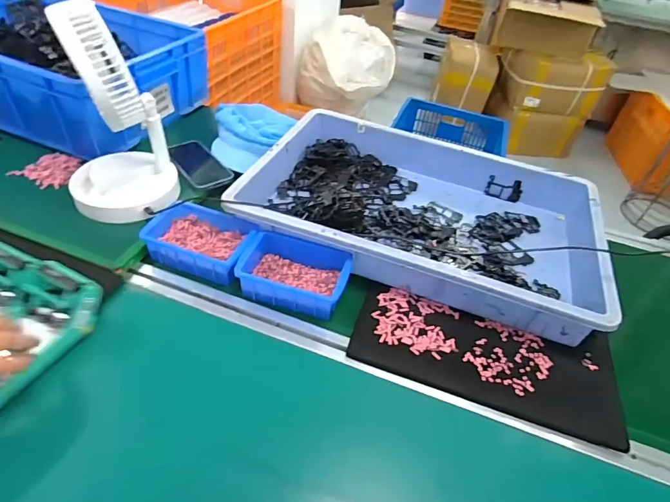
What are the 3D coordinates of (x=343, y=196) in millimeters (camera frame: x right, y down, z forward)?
(14, -93, 719)

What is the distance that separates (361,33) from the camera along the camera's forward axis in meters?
1.624

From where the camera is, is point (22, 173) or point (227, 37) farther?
point (227, 37)

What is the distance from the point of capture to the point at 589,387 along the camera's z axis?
544mm

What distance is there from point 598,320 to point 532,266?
0.601 ft

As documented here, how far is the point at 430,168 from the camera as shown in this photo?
859mm

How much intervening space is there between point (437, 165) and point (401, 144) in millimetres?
83

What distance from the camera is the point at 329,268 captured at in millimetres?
634

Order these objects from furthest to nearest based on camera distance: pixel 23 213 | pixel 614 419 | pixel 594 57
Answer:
1. pixel 594 57
2. pixel 23 213
3. pixel 614 419

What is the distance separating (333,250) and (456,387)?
0.813 feet

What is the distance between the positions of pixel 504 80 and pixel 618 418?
224.6 centimetres

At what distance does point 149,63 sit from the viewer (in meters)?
0.763

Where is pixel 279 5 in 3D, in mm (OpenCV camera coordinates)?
(-198, -883, 1516)

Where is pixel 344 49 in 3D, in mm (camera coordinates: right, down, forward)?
(35, -759, 1589)

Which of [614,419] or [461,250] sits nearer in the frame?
[614,419]

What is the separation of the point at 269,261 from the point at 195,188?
215 millimetres

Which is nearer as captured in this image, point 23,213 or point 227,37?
point 23,213

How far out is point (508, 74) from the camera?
2.321 metres

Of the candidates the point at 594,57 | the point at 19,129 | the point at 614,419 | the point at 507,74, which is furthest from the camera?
the point at 507,74

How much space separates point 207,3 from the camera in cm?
158.8

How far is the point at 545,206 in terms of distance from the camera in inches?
31.74

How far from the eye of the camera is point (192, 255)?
61.0cm

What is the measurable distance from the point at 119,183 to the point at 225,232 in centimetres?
22.8
